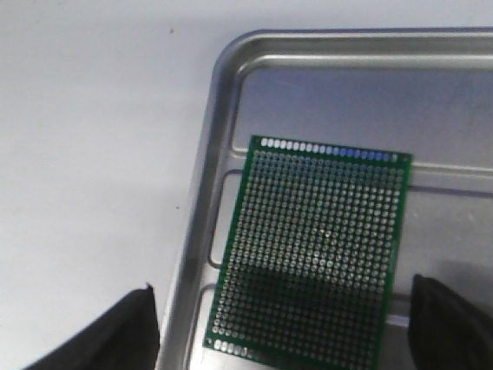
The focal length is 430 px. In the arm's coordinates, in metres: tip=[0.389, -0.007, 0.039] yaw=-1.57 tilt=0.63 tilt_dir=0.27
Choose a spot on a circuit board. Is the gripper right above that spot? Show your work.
Circuit board: at (312, 261)
Spot straight below the gripper: (304, 314)
Error right in the image ≈ 0.004 m
Error up in the image ≈ 0.018 m
Image right, in the arm's axes = (cos(yaw), sin(yaw)) = (cos(-1.57), sin(-1.57)) = (0.001, -1.000)
Image up, in the arm's axes = (-sin(yaw), cos(yaw)) = (1.000, 0.001)
Move = error right * image right + error up * image up = 0.004 * (0.001, -1.000) + 0.018 * (1.000, 0.001) = (0.018, -0.004) m
New position = tip + move = (0.389, -0.007) + (0.018, -0.004) = (0.407, -0.011) m
Length of the move = sqrt(0.018^2 + (-0.004)^2) = 0.018 m
Lined up (within 0.02 m)? 0.018 < 0.02, so yes
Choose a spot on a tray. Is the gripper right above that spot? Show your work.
Tray: at (195, 261)
Spot straight below the gripper: (304, 314)
Error right in the image ≈ -0.040 m
Error up in the image ≈ 0.020 m
Image right, in the arm's axes = (cos(yaw), sin(yaw)) = (cos(-1.57), sin(-1.57)) = (0.001, -1.000)
Image up, in the arm's axes = (-sin(yaw), cos(yaw)) = (1.000, 0.001)
Move = error right * image right + error up * image up = -0.040 * (0.001, -1.000) + 0.020 * (1.000, 0.001) = (0.020, 0.040) m
New position = tip + move = (0.389, -0.007) + (0.020, 0.040) = (0.409, 0.033) m
Length of the move = sqrt(0.020^2 + 0.040^2) = 0.045 m
Lined up (within 0.02 m)? 0.045 >= 0.02, so no
